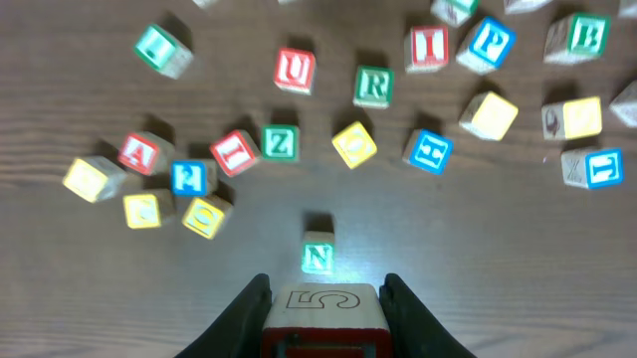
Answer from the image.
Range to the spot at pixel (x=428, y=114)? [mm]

Close to 304 mm.

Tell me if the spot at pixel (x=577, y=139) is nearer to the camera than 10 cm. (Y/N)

N.

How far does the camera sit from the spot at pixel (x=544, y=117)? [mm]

The depth is 298 mm.

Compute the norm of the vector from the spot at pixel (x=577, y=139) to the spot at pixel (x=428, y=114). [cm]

I get 14.4 cm.

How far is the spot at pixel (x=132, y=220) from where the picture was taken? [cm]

It's roughly 29.6 cm from the lens.

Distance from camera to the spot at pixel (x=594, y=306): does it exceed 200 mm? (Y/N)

Y.

